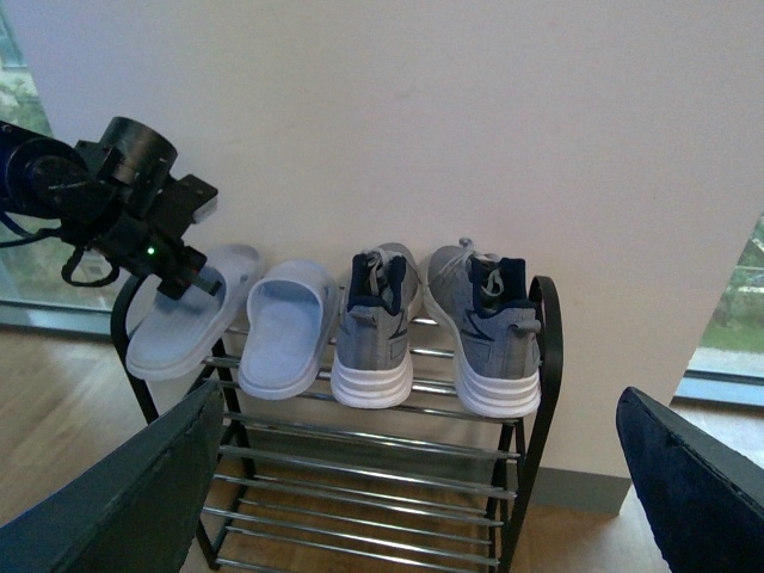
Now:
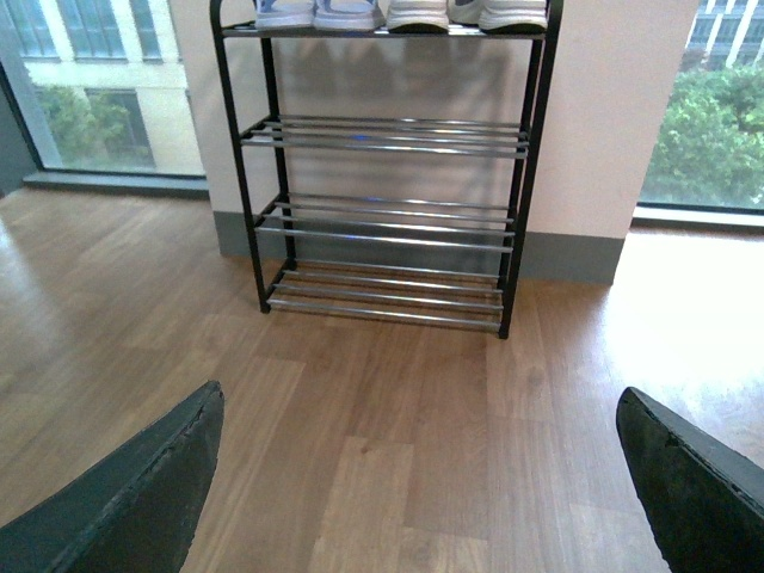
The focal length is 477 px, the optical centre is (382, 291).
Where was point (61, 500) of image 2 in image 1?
on the gripper
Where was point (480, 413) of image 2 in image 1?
hidden
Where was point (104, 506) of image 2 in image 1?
on the gripper
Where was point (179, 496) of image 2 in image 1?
on the gripper
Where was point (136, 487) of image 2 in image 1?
on the gripper
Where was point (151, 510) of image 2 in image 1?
on the gripper
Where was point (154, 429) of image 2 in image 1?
on the gripper
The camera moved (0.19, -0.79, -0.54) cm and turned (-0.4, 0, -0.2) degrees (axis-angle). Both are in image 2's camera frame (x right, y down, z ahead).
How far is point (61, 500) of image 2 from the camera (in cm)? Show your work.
In image 1: it moves with the camera, so can't triangulate
Estimated depth ≈ 6.4 cm
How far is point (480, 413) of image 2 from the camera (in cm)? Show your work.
In image 1: hidden, so can't triangulate
Estimated depth ≈ 75.3 cm
